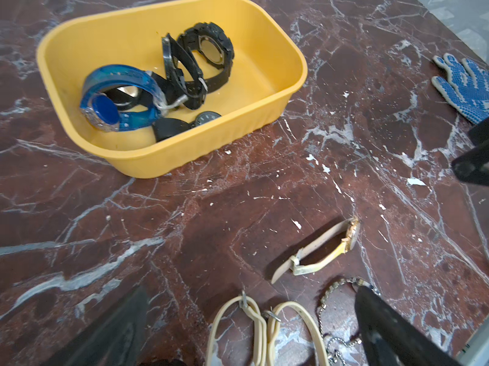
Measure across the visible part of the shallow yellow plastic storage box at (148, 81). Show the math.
Actual size: about 24.9 cm
Edge pixels: (61, 123), (275, 22)
Size in the image = sqrt((275 - 61)^2 + (123 - 22)^2) = 237 px
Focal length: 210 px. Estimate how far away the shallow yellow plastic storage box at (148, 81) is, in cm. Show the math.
Depth = focal length * actual size / size in the image = 210 * 24.9 / 237 = 22.1 cm
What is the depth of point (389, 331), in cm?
7.1
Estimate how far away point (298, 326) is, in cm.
19.1
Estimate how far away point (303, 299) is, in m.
0.201
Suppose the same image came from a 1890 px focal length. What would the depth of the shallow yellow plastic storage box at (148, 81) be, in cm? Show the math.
Depth = focal length * actual size / size in the image = 1890 * 24.9 / 237 = 198.6 cm
